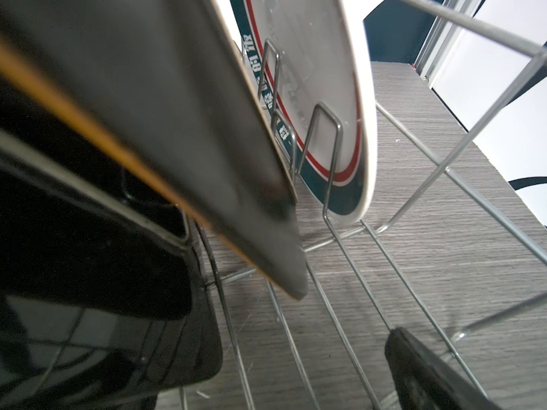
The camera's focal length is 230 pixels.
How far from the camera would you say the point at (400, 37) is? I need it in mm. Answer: About 381 millimeters
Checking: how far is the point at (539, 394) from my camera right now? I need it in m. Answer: About 0.123 meters
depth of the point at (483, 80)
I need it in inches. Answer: About 12.4 inches
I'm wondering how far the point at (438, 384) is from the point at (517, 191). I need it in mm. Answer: About 331 millimeters
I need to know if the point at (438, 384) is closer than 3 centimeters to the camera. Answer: No
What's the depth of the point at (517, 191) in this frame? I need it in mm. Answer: About 274 millimeters
